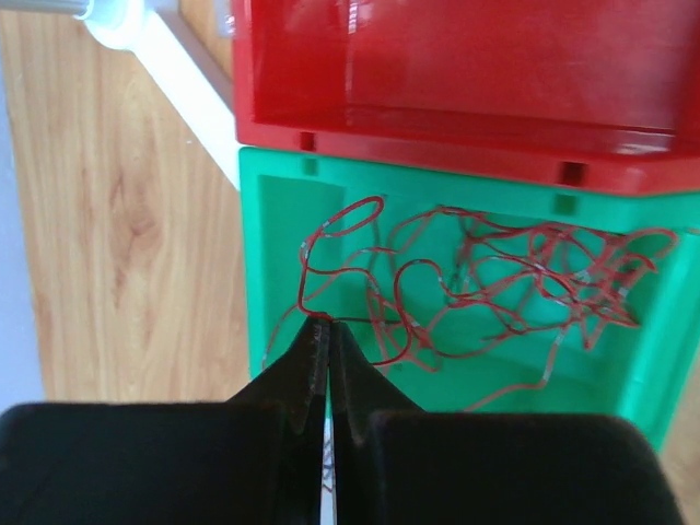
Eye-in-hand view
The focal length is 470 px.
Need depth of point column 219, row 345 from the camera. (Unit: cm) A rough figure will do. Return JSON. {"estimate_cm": 36}
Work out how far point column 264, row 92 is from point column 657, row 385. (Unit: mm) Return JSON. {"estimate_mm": 191}
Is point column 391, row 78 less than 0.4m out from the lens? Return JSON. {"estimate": true}
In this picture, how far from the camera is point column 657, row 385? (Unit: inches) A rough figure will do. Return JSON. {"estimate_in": 7}
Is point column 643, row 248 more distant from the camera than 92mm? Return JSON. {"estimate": true}
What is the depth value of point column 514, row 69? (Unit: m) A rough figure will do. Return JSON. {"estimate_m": 0.20}
